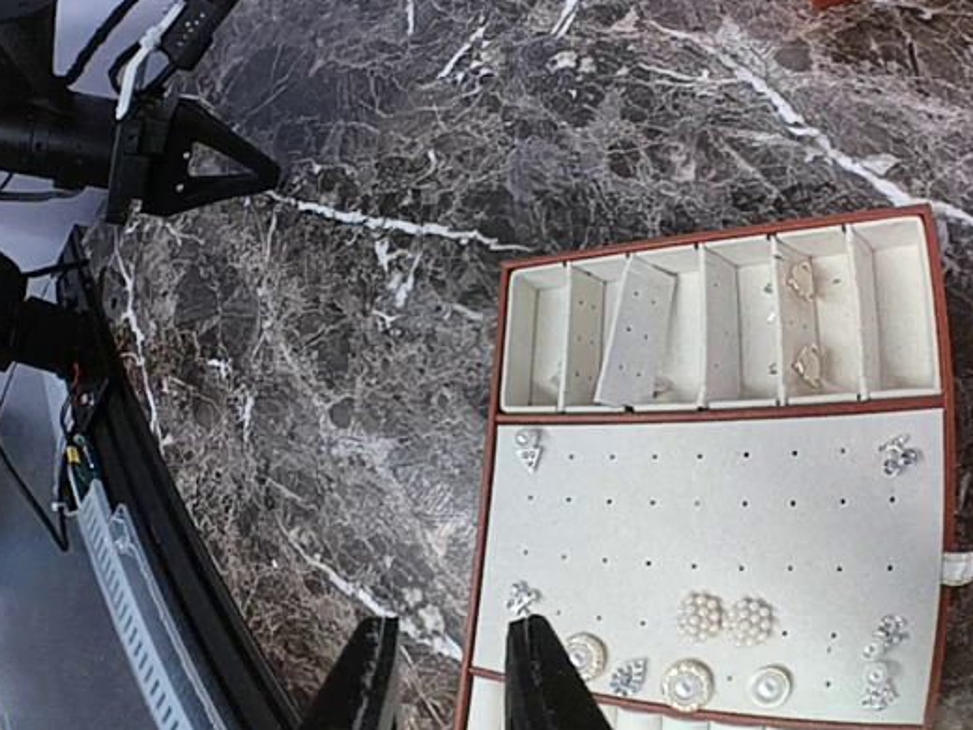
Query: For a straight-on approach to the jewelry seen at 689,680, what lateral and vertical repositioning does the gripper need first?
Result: Right by 0.068 m, then down by 0.073 m
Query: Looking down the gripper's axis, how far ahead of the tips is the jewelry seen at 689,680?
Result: About 0.033 m
